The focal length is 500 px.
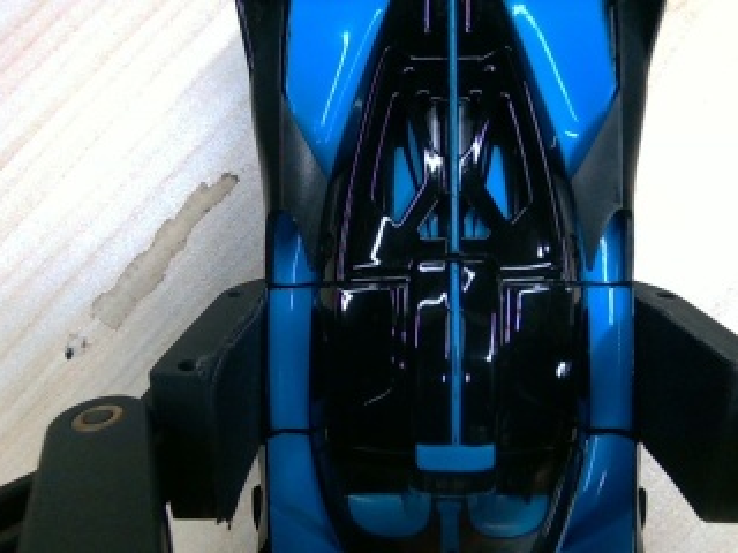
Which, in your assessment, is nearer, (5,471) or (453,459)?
(453,459)

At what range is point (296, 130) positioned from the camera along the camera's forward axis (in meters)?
0.078

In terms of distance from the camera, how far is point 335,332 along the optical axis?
0.078m

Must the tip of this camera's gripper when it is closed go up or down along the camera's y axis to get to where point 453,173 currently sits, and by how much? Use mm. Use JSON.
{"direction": "up", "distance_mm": 23}

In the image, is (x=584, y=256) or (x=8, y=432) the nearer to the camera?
(x=584, y=256)

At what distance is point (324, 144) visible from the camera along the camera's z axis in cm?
7.7

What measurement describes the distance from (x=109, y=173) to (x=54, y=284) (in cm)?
2.9

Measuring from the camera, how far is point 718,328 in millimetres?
69

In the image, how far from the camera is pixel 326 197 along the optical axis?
7.8 centimetres

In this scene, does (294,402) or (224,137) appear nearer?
(294,402)

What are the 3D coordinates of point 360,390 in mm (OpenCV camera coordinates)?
(-1, 17, 76)

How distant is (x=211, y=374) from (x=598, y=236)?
2.29 inches

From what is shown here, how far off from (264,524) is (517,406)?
44mm

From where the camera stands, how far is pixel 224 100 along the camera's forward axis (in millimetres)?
116

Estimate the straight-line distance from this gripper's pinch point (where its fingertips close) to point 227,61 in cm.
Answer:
7.5

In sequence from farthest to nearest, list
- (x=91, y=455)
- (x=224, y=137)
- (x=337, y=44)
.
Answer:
(x=224, y=137) > (x=337, y=44) > (x=91, y=455)

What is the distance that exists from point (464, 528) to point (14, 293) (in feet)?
0.372

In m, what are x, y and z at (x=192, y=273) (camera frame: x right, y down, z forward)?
(-0.040, -0.001, 0.117)

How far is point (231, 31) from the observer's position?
11.6cm

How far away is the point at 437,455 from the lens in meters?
0.070

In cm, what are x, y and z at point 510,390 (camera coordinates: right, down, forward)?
(2.1, 1.7, 7.2)

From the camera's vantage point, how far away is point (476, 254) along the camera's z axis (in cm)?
7.3

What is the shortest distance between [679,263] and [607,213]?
45 mm

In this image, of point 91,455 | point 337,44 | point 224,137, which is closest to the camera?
point 91,455

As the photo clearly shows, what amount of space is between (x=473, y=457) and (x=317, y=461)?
2.4 cm

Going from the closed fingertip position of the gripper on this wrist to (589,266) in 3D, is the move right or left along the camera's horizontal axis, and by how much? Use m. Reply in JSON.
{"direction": "right", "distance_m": 0.017}

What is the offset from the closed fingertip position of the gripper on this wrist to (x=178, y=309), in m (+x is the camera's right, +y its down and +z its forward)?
(-0.060, 0.000, 0.005)
